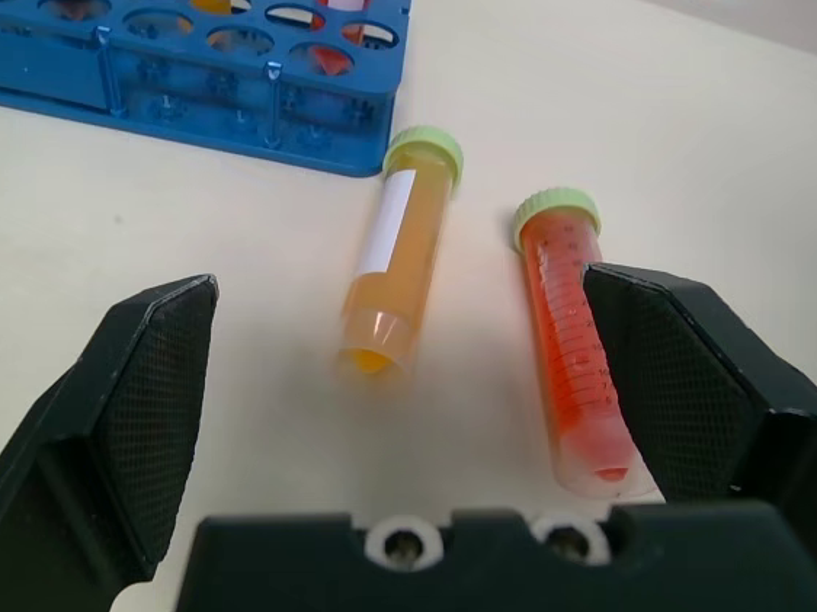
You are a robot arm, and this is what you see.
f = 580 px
The yellow tube measures 25 mm across.
From where the picture was taken, the yellow tube is about 191 mm away.
